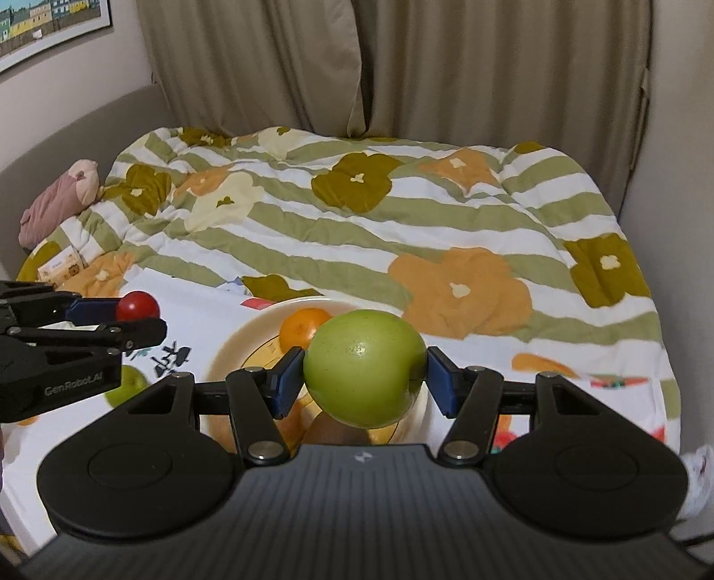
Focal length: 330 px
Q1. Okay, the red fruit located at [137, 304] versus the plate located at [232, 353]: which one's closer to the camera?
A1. red fruit

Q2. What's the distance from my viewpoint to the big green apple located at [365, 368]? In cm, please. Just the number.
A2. 11.4

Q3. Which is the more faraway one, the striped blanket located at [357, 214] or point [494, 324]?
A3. striped blanket located at [357, 214]

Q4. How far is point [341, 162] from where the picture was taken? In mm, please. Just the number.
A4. 993

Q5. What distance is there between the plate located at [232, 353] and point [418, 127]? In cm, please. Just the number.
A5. 112.1

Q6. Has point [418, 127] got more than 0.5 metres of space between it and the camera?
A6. yes

